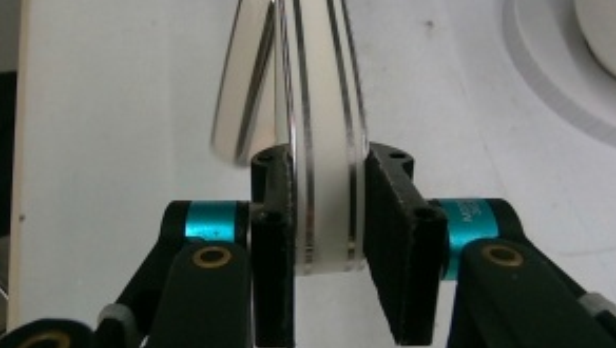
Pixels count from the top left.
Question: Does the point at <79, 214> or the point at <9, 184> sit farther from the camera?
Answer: The point at <9, 184> sits farther back.

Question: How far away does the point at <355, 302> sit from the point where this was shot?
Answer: 232 millimetres.

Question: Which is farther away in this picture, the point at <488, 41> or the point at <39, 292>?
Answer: The point at <488, 41>, by depth.

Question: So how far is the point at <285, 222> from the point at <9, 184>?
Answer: roughly 390 millimetres

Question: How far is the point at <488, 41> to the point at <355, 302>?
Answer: approx 200 millimetres

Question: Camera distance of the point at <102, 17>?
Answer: 283 millimetres, roughly.

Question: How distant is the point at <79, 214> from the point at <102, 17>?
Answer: The distance is about 132 millimetres.

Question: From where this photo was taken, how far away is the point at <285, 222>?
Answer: 73 millimetres or so.

